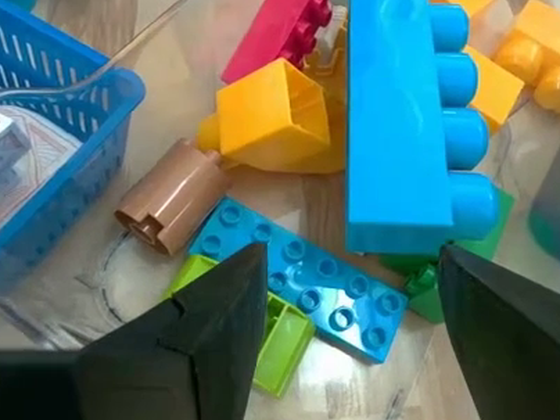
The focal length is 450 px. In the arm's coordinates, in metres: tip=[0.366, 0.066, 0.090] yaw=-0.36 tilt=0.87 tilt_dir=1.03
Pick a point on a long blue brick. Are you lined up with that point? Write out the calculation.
Long blue brick: pixel (354, 307)
Spot straight below the gripper: (297, 325)
Offset right in the picture: about 0.027 m
Offset up in the picture: about 0.011 m
Picture right, in the arm's axes = (cos(yaw), sin(yaw)) = (cos(-0.36), sin(-0.36)) = (0.936, -0.352)
Picture up, in the arm's axes = (-sin(yaw), cos(yaw)) = (0.352, 0.936)
Move = offset right * picture right + offset up * picture up = 0.027 * (0.936, -0.352) + 0.011 * (0.352, 0.936) = (0.029, 0.001) m
Target = tip + move = (0.366, 0.066) + (0.029, 0.001) = (0.395, 0.067) m
Distance to move = sqrt(0.029^2 + 0.001^2) = 0.029 m
Lined up (within 0.02 m)? 0.029 >= 0.02, so no
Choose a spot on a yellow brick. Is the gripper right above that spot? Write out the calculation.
Yellow brick: pixel (270, 106)
Spot straight below the gripper: (297, 325)
Offset right in the picture: about -0.018 m
Offset up in the picture: about 0.082 m
Picture right, in the arm's axes = (cos(yaw), sin(yaw)) = (cos(-0.36), sin(-0.36)) = (0.936, -0.352)
Picture up, in the arm's axes = (-sin(yaw), cos(yaw)) = (0.352, 0.936)
Move = offset right * picture right + offset up * picture up = -0.018 * (0.936, -0.352) + 0.082 * (0.352, 0.936) = (0.012, 0.083) m
Target = tip + move = (0.366, 0.066) + (0.012, 0.083) = (0.378, 0.149) m
Distance to move = sqrt(0.012^2 + 0.083^2) = 0.084 m
Lined up (within 0.02 m)? 0.084 >= 0.02, so no
